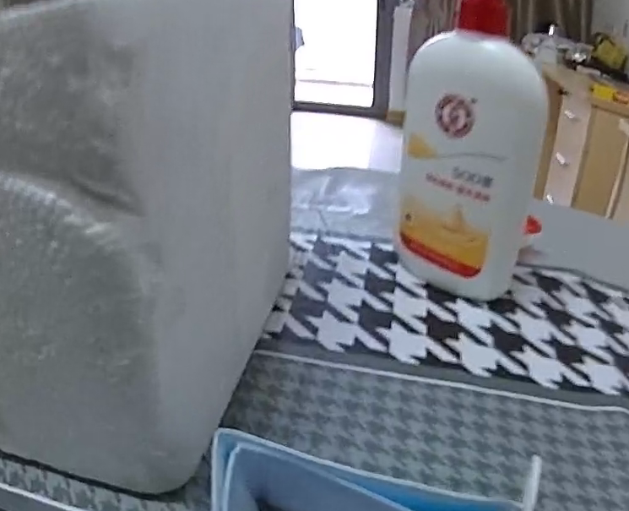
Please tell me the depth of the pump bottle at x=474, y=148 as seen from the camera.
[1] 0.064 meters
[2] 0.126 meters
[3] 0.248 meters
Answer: 3
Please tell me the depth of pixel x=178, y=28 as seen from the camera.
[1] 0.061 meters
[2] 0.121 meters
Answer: 2
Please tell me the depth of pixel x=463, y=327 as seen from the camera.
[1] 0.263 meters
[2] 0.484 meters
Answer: 1
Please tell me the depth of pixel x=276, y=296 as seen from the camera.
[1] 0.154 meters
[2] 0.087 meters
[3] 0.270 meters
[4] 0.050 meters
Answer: 3
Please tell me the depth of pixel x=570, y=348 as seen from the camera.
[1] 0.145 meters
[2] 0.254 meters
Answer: 2
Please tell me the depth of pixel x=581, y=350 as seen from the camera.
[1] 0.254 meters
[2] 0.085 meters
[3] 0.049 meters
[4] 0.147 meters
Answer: 1
